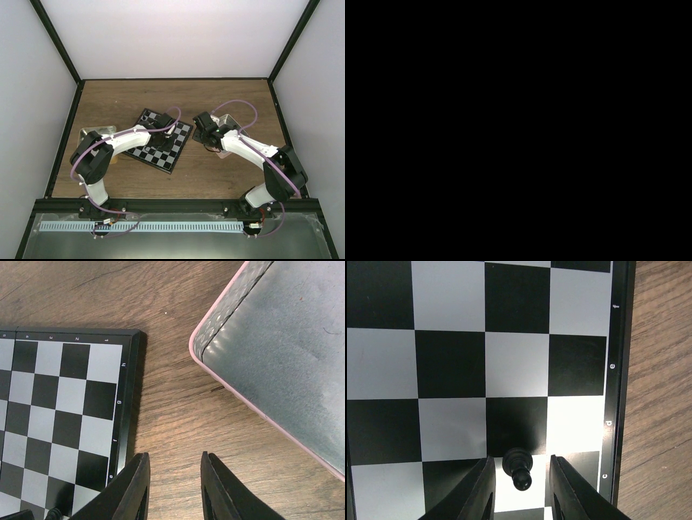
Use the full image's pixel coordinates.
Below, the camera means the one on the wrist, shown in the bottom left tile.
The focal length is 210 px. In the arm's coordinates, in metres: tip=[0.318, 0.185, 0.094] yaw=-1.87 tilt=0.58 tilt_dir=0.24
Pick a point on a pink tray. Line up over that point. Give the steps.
Pink tray: pixel (280, 352)
Spot straight below the gripper: (206, 438)
Error right in the image ≈ 0.055 m
Error up in the image ≈ 0.065 m
Image right, in the arm's axes = (cos(yaw), sin(yaw)) = (cos(-1.87), sin(-1.87)) = (-0.295, -0.956)
Image up, in the arm's axes = (-sin(yaw), cos(yaw)) = (0.956, -0.295)
Move = error right × image right + error up × image up = 0.055 × (-0.295, -0.956) + 0.065 × (0.956, -0.295) = (0.046, -0.072) m
New position = tip + move = (0.318, 0.185) + (0.046, -0.072) = (0.364, 0.113) m
Length of the move = √(0.046² + (-0.072)²) = 0.085 m
Lined up to begin with (within 0.02 m)? 0.085 ≥ 0.02, so no
